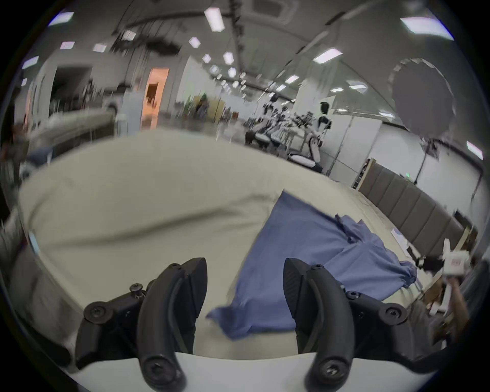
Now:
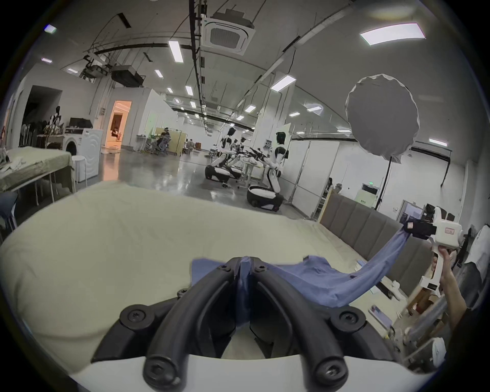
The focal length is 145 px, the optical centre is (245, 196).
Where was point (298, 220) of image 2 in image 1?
[340, 183]
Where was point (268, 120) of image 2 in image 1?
[309, 92]
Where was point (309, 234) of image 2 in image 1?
[349, 195]
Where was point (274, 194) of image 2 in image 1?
[314, 162]
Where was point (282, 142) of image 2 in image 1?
[325, 112]
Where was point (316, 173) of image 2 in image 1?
[356, 149]
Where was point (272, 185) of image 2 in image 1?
[313, 153]
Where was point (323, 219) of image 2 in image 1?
[361, 189]
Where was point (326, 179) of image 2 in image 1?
[365, 158]
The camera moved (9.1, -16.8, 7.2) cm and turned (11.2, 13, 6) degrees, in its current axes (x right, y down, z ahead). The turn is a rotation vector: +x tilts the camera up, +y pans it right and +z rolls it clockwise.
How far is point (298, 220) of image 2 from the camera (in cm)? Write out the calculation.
In image 1: (340, 183)
Lens distortion: too large to triangulate
Depth by eye ≈ 125.5 cm
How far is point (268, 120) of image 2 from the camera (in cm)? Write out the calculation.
In image 1: (309, 92)
Lens distortion: too large to triangulate
Depth by eye ≈ 578.3 cm
